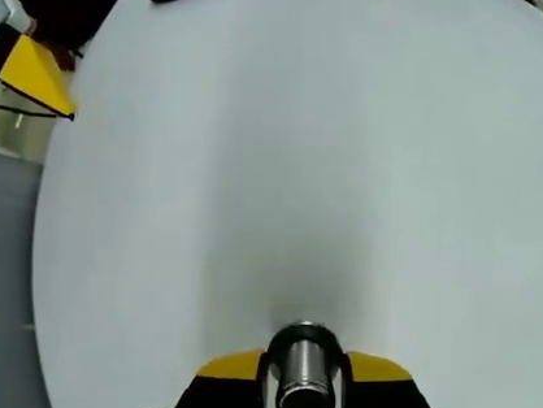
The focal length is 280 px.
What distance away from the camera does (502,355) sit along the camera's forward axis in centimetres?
10.9

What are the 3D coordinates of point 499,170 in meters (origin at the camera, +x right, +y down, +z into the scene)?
(0.151, -0.028, 0.138)

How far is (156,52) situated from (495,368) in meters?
0.341

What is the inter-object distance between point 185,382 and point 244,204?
11.0 cm

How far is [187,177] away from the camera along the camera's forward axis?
0.159 meters

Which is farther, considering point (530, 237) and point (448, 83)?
point (448, 83)

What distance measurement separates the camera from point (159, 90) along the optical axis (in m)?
0.179

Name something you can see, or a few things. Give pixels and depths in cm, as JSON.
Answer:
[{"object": "large steel bolt", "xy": [304, 374], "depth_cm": 7.8}]

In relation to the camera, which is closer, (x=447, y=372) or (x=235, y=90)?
(x=447, y=372)

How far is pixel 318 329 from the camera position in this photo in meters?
0.121

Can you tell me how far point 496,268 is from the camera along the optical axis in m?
0.124

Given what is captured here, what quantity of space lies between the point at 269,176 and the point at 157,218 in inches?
2.79

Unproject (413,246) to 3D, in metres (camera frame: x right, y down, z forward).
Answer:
(0.077, 0.022, 0.135)

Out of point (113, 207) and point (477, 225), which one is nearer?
point (477, 225)

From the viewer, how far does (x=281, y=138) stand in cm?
15.8

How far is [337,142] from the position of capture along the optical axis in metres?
0.153

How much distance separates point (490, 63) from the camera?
0.159 m
